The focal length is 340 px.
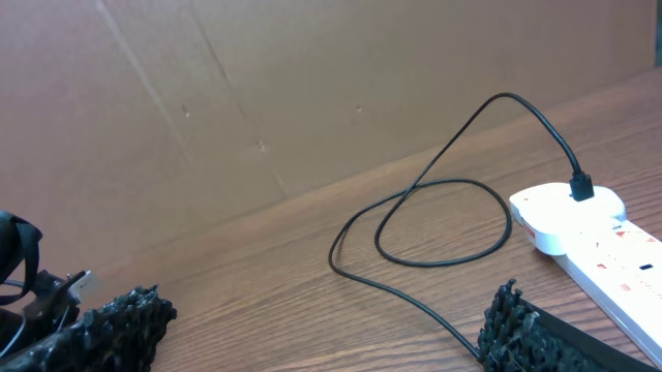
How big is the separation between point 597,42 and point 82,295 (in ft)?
2.657

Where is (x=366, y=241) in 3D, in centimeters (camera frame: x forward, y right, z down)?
(43.6, 5.0, 7.4)

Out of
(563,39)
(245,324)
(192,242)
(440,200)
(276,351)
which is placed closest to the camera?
(276,351)

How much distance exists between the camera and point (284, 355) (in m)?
0.327

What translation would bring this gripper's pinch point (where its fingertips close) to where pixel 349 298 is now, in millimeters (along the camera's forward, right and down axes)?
(266, 23, 88)

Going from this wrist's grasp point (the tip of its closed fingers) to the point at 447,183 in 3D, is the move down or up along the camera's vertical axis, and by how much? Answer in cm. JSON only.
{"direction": "up", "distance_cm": 3.6}

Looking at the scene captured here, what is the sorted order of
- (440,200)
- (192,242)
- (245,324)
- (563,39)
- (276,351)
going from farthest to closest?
(192,242) > (563,39) > (440,200) > (245,324) > (276,351)

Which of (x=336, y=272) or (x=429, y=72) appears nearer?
(x=336, y=272)

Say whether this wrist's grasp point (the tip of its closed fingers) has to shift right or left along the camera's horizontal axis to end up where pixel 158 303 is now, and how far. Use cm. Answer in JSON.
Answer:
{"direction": "left", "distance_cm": 4.7}

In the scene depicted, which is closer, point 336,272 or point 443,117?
point 336,272

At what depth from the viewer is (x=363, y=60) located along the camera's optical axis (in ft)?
1.820

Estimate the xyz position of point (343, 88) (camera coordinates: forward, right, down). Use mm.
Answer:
(574, 27, -165)

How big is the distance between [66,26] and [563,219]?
74.8cm

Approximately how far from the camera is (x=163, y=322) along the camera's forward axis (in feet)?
0.316

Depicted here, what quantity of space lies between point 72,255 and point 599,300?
931 millimetres

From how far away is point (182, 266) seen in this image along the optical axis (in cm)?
59.4

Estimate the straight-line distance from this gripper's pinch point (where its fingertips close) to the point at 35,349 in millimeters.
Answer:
63

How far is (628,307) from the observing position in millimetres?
218

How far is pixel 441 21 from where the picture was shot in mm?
525

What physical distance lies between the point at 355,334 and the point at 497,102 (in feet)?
1.513

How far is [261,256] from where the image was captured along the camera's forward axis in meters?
0.511

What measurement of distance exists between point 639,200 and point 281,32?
50.9cm

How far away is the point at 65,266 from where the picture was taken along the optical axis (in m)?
0.764

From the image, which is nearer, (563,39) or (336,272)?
(336,272)

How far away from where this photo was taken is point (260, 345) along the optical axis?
0.352 meters

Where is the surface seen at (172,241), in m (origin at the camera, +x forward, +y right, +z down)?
(0.723, -0.337, 0.123)

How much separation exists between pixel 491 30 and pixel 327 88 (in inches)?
10.88
